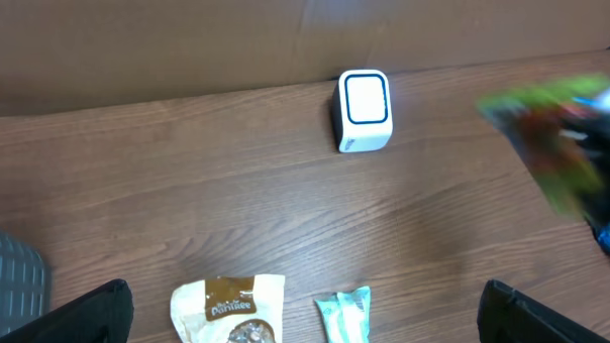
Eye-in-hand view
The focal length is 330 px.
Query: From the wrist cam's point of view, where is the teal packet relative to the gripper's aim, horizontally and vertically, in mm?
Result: Right: 64 millimeters / down: 311 millimeters.
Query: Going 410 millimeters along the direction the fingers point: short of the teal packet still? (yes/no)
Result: No.
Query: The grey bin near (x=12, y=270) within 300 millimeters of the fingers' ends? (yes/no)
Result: No.
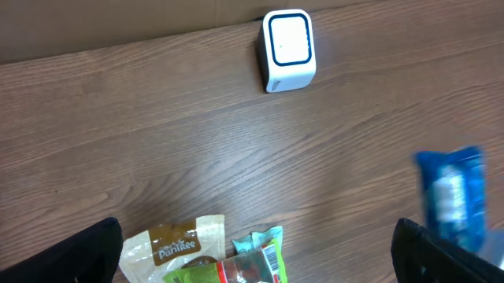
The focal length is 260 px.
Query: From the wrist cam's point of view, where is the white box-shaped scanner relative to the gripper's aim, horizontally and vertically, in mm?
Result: Right: 56 millimeters / up: 21 millimeters.
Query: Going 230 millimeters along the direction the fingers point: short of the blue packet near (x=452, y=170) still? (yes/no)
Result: No.
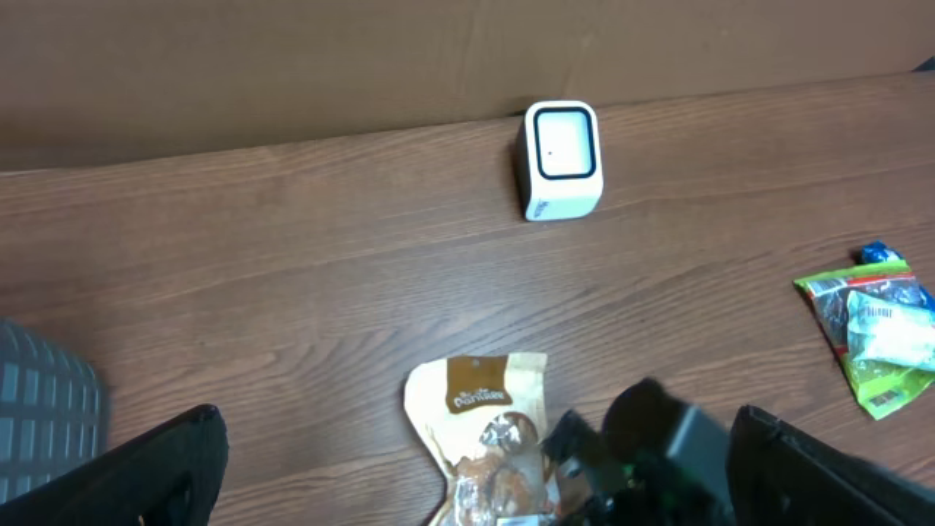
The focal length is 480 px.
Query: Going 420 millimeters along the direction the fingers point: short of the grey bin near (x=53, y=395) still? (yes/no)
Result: No.
